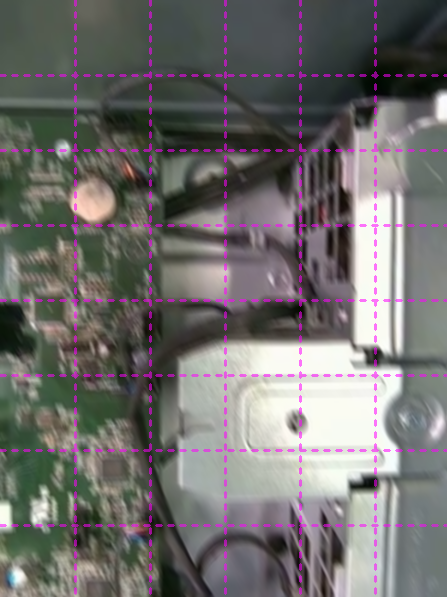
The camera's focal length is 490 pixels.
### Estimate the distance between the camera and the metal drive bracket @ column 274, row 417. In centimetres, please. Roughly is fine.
15

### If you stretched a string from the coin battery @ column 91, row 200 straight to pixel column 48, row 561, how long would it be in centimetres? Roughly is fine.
17

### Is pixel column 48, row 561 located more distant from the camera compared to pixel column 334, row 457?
yes

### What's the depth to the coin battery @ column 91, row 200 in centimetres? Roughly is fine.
22

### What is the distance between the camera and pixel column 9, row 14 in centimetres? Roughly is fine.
14

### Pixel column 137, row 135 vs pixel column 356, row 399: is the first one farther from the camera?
yes

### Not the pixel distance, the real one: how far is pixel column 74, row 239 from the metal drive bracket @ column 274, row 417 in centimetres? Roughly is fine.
13

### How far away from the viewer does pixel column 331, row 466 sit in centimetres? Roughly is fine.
15

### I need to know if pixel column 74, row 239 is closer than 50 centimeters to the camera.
yes

